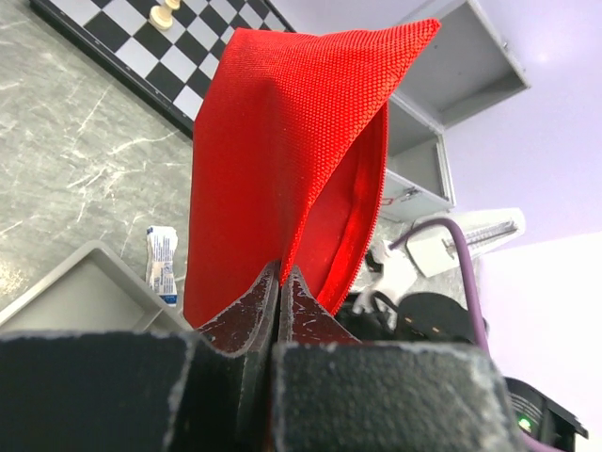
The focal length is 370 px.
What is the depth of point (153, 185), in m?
0.399
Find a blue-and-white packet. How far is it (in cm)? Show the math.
Pixel: (162, 237)
Edges: (147, 266), (172, 266)
Size in the image = 172 - 147 = 25 px
Physical size: about 2.5 cm
Depth = focal length * physical size / size in the image = 370 * 2.5 / 25 = 37.0 cm
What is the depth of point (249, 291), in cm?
11.0
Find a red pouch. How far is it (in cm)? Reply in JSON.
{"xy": [289, 141], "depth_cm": 12.2}
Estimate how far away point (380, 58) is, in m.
0.114
